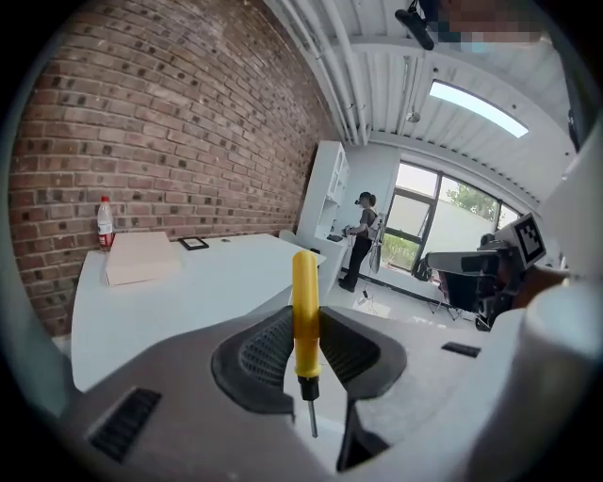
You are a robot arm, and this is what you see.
Let me check the distance from the screwdriver located at (304, 311) to point (389, 221).
3088 millimeters

Between the person located at (361, 235) and the screwdriver located at (304, 311), which is nearer the lens?
the screwdriver

Is point (191, 327) less than 130 millimeters away from where the picture was taken? Return a boolean.
false

Now determine: point (377, 296) or point (205, 224), which is farther from the camera?
point (377, 296)

What distance is there between the person located at (361, 235) and point (377, 296)?
1053 millimeters

How far is point (196, 265) from me, looking through this camera?
498 millimeters

